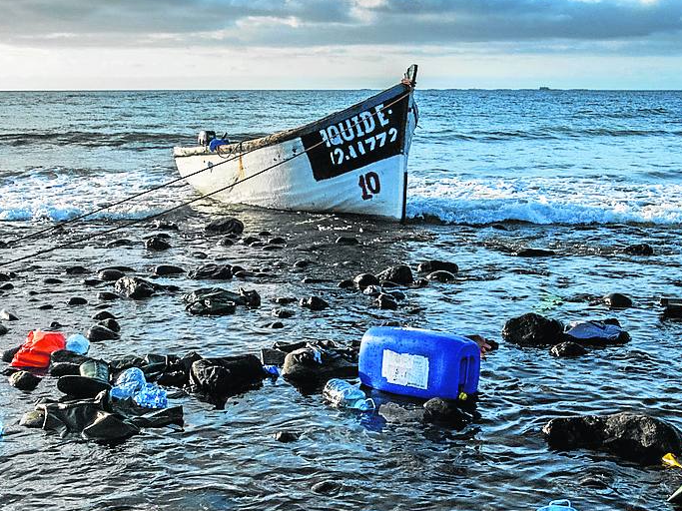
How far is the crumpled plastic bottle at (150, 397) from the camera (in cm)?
711.7
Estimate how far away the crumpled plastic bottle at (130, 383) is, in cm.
731.2
